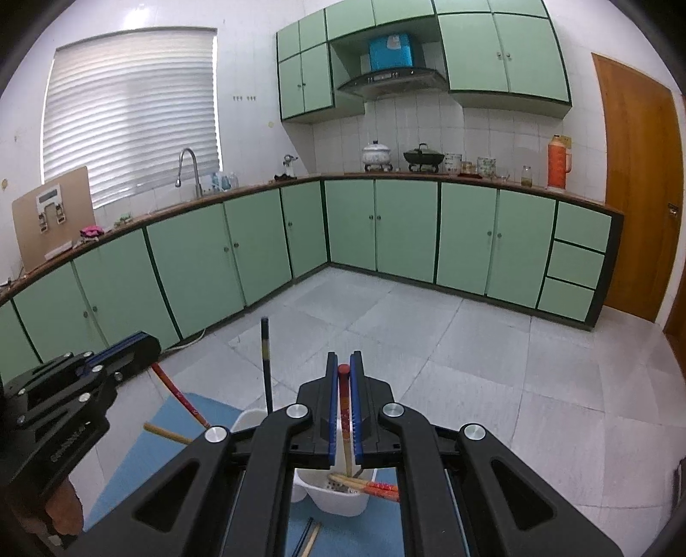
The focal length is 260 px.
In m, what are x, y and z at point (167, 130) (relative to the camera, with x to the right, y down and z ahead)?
(-1.237, -1.141, 1.279)

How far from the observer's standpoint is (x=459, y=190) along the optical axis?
4.455 feet

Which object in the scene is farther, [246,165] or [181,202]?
[246,165]

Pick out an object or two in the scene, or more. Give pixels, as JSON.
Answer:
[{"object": "blue mat", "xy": [129, 467]}, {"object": "black chopstick", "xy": [266, 364]}]

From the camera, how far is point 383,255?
6.246ft

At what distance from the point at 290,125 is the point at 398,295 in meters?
1.88

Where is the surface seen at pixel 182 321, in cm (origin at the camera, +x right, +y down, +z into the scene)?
(-91.7, 17.0, 129.8)

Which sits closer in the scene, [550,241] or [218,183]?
[550,241]

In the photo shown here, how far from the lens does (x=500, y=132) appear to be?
1405mm

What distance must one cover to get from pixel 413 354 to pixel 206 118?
2.15m

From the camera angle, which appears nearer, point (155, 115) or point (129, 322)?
point (129, 322)

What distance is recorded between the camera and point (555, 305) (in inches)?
48.31

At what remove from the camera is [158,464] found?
272 mm

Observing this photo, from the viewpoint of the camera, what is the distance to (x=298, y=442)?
0.07 m

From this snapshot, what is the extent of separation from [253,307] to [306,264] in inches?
22.13

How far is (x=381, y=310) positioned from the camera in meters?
1.59

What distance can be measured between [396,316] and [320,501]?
4.435 feet

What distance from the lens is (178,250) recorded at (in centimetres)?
118.5
